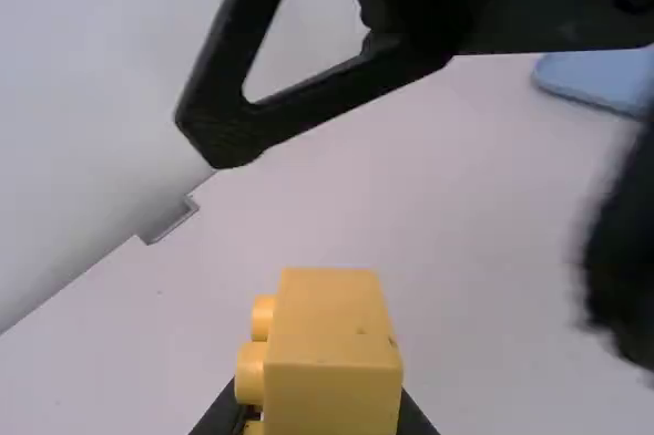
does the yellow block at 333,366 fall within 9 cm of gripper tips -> yes
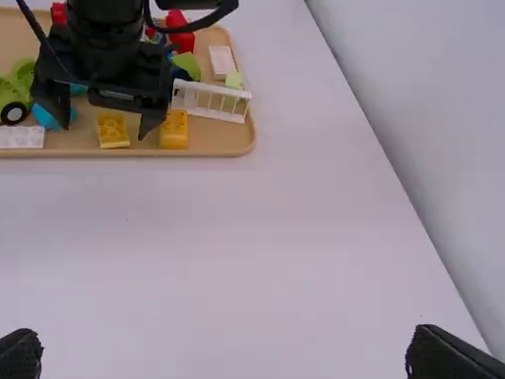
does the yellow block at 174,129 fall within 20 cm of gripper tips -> no
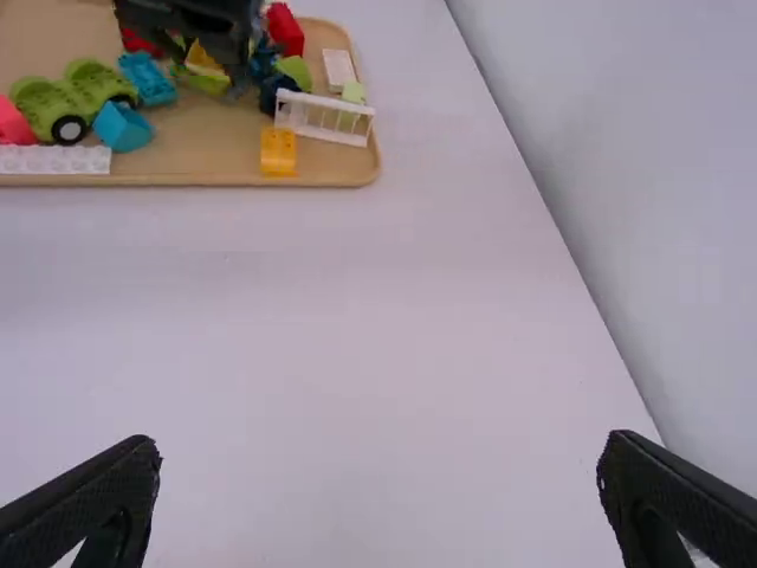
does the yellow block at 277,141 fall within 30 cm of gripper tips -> no
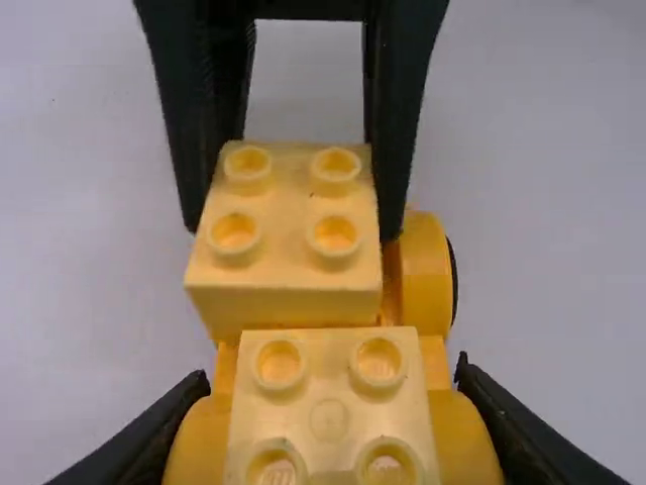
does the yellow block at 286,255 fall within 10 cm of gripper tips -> yes
